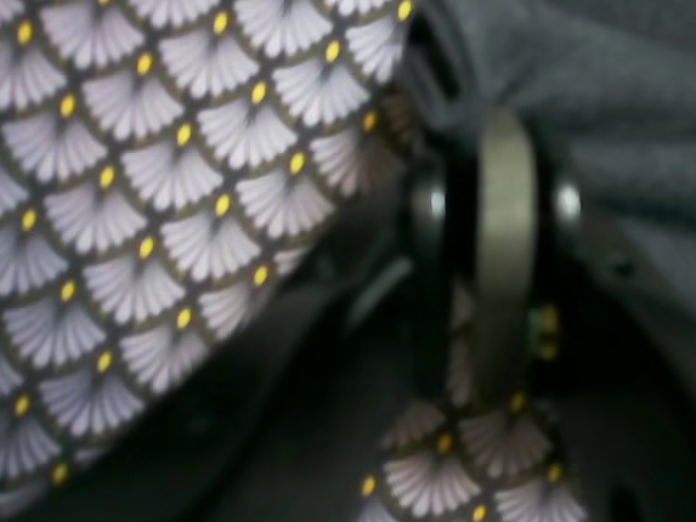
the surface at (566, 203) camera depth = 3.7 inches
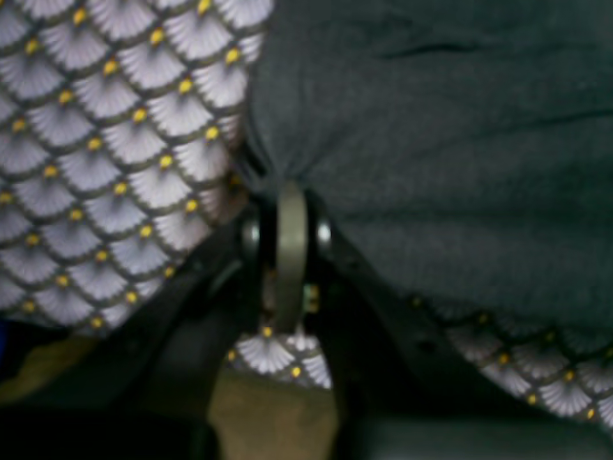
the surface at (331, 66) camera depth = 6.7 inches
